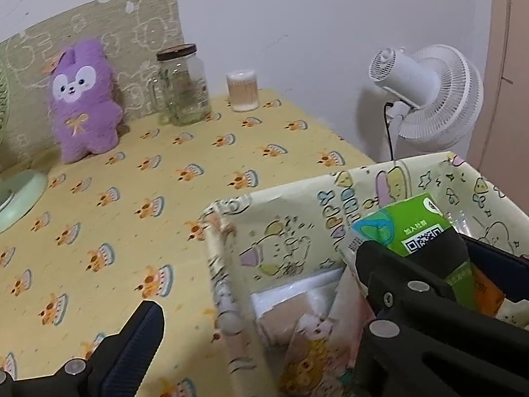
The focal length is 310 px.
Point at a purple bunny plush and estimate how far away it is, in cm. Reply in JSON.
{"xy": [84, 100], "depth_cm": 42.2}
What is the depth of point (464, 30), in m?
0.72
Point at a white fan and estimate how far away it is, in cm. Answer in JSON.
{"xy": [432, 95], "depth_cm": 58.8}
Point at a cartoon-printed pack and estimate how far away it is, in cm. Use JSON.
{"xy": [324, 362], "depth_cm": 15.6}
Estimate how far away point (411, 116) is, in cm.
64.7
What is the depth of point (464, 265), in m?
0.11
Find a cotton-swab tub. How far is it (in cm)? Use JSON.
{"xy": [243, 90], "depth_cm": 51.6}
